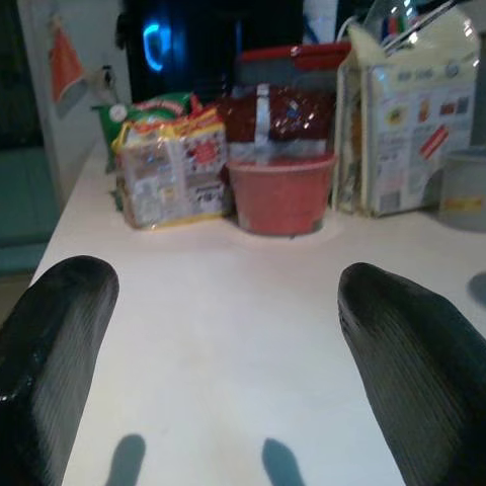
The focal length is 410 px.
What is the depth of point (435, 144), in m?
0.49
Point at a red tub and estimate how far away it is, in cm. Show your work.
Pixel: (280, 194)
Edge pixels: (235, 199), (328, 193)
Span in the image = √((328 − 235)² + (199 − 193)²) = 93 px
Real span ≈ 10.5 cm
Depth = focal length × real span / span in the image = 410 × 10.5 / 93 = 46.3 cm
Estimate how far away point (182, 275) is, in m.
0.40
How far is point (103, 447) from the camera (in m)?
0.21
